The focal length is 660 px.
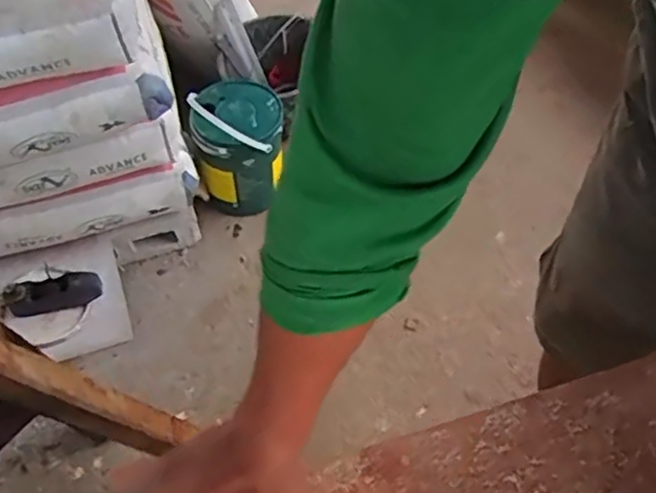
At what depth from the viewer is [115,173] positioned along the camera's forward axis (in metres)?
1.083

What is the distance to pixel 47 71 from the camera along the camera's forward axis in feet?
2.776

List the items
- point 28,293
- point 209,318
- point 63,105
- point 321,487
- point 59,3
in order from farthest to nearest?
point 209,318
point 28,293
point 63,105
point 59,3
point 321,487

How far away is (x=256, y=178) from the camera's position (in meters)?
1.314

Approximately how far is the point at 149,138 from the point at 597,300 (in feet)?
2.344

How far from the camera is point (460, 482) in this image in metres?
0.520

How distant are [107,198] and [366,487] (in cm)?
78.0

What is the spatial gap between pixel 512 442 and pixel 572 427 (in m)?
0.054

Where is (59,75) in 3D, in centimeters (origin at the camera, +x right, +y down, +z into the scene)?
(-35.6, -22.8, 86.7)

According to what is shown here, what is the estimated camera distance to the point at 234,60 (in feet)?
4.719

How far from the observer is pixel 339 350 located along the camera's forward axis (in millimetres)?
439

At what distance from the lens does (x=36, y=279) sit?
3.743 feet

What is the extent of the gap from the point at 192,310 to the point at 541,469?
0.821 metres

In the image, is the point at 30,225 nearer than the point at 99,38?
No

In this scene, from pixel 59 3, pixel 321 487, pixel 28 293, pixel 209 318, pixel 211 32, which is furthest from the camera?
pixel 211 32

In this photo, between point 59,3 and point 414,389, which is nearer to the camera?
point 59,3

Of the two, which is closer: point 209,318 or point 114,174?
point 114,174

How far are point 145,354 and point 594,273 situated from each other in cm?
80.2

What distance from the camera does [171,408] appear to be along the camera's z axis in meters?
1.128

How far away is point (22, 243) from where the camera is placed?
112.2 cm

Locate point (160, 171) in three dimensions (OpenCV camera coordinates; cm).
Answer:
(-29.1, -13.0, 114.3)

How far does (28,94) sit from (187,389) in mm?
549

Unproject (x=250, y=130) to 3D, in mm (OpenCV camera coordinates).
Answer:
(-143, -215, 1219)
